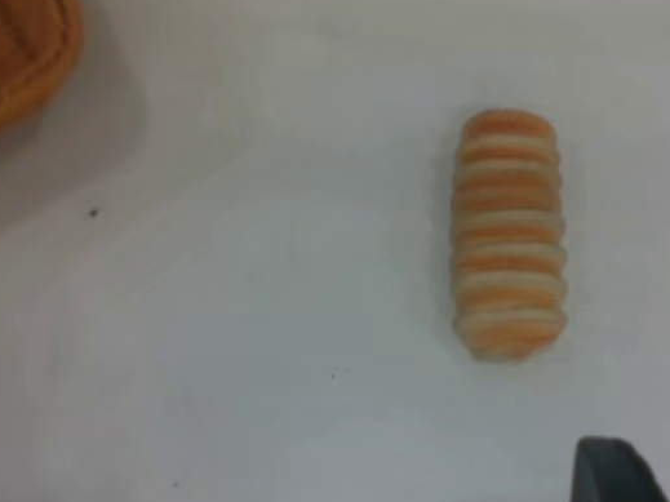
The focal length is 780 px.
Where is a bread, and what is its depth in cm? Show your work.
Location: (509, 235)
Endpoints: (509, 110), (509, 359)
Size in pixels = 359 − 110 = 249 px
Real size ≈ 14.2 cm
Depth = focal length × real size ÷ size in pixels = 780 × 14.2 ÷ 249 = 44.5 cm
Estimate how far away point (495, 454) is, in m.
0.429
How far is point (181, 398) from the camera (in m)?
0.443
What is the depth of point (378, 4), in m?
0.512
